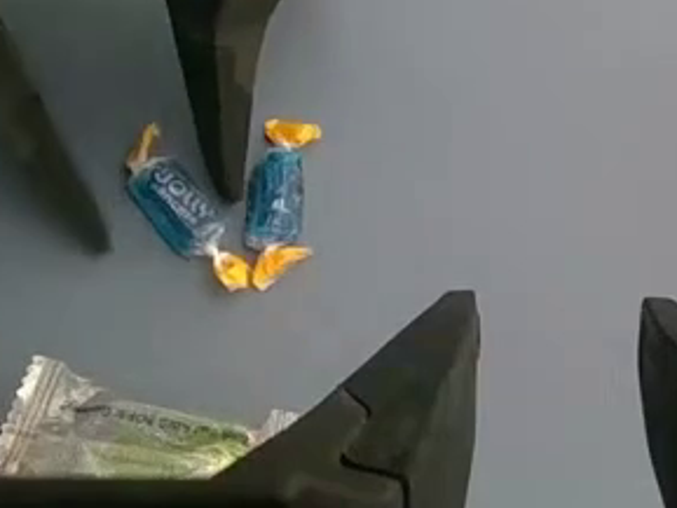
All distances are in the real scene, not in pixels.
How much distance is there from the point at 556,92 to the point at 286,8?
0.369 ft

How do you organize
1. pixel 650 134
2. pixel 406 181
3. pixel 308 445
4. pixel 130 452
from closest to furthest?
1. pixel 308 445
2. pixel 130 452
3. pixel 406 181
4. pixel 650 134

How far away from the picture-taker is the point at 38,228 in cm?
24.0

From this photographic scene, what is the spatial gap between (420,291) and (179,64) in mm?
112

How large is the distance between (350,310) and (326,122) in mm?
67

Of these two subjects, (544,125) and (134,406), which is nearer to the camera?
(134,406)

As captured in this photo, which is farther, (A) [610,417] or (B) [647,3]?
(B) [647,3]

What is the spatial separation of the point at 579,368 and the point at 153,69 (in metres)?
0.181

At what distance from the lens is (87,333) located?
0.773 feet

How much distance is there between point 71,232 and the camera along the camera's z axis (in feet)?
0.792

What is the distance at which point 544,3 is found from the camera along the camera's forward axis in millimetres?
312

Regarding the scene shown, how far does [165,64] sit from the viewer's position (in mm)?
264

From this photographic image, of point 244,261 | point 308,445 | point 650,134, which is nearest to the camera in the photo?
point 308,445

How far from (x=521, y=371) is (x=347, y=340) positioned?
6.3 centimetres

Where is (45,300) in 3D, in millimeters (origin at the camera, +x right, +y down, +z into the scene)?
(-80, 12, 236)

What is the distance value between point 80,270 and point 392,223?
0.319 ft

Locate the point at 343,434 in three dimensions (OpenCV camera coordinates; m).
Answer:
(0.001, 0.015, 0.067)

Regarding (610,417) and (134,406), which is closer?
(134,406)

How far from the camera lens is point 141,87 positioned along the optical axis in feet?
0.850

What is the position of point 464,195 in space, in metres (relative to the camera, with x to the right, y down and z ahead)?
(0.047, -0.022, 0.277)

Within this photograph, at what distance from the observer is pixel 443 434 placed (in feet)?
0.239

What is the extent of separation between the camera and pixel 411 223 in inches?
10.57

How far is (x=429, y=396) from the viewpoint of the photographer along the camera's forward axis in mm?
72
